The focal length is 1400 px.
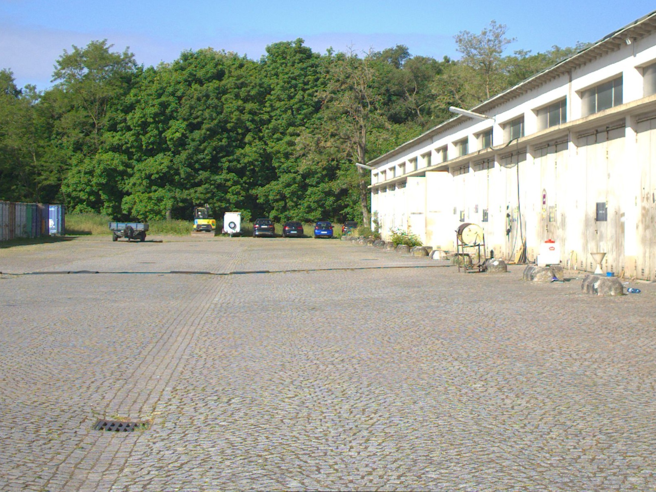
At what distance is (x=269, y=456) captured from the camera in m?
9.18

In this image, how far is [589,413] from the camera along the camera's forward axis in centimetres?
1077

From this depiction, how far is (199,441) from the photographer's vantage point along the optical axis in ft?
32.9

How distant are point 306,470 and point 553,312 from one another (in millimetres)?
13221

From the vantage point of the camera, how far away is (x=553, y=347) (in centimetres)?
1607

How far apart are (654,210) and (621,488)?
24.3 meters

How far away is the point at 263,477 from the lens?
335 inches

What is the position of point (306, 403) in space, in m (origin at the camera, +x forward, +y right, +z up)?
(11.68, -0.18, -1.30)

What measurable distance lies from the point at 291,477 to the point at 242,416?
2718 mm

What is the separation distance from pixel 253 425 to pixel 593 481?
3298mm

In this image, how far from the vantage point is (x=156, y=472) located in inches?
347

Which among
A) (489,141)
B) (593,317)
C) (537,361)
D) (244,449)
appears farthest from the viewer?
(489,141)

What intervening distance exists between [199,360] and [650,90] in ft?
61.4

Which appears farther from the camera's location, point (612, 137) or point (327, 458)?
point (612, 137)

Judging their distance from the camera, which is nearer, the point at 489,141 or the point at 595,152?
the point at 595,152

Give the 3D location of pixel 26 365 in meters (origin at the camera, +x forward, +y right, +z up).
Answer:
(14.55, -3.12, -1.23)

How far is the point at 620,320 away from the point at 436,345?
3986 mm

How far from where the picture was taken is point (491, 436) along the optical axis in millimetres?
9740

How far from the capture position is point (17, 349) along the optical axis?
53.0ft

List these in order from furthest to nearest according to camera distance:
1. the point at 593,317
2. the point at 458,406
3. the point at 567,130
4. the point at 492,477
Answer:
the point at 567,130
the point at 593,317
the point at 458,406
the point at 492,477

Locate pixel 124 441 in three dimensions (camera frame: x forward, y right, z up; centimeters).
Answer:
(1031, -150, -142)

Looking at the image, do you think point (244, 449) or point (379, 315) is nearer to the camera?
point (244, 449)

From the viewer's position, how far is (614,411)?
35.6 ft
